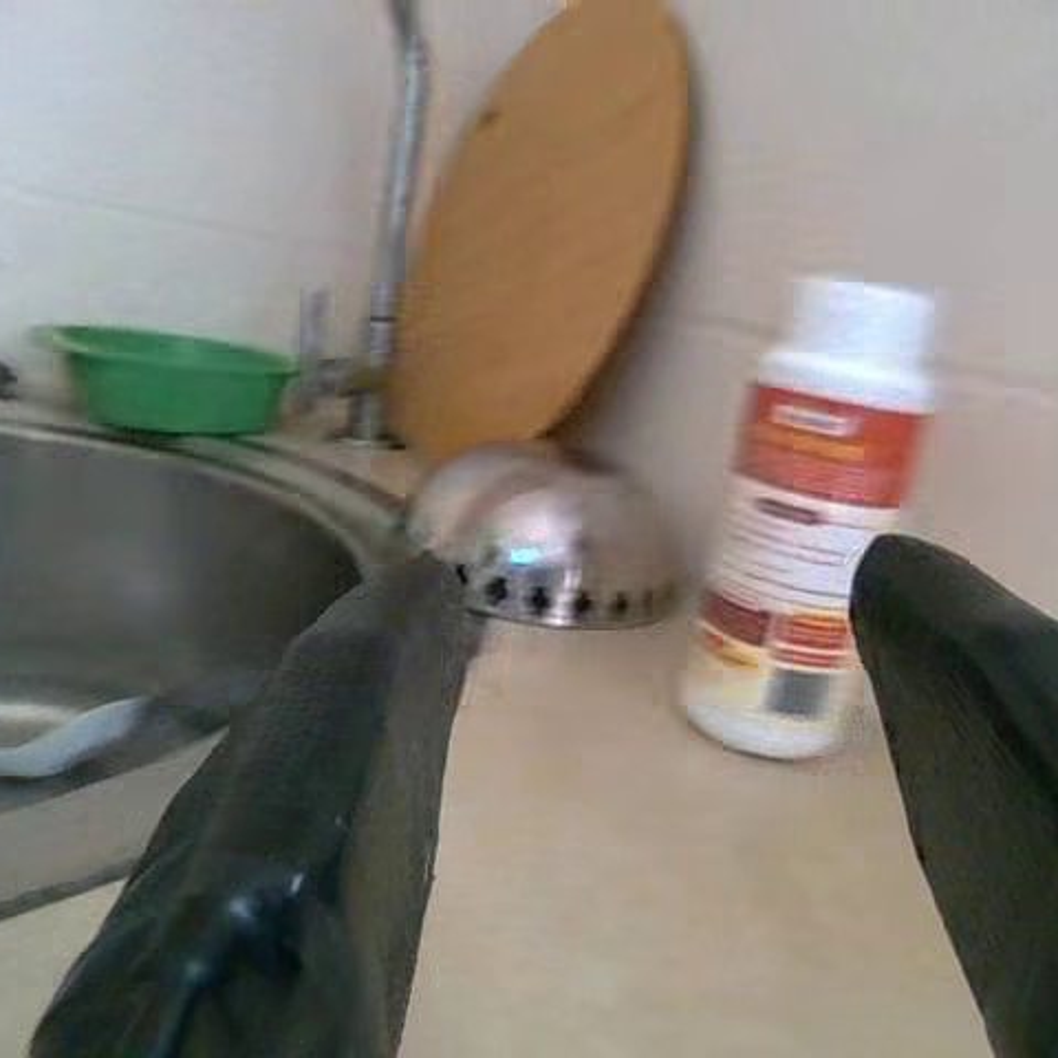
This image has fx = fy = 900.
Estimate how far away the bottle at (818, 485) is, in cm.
24.6
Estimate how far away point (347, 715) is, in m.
0.065
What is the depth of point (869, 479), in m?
0.233
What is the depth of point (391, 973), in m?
0.068
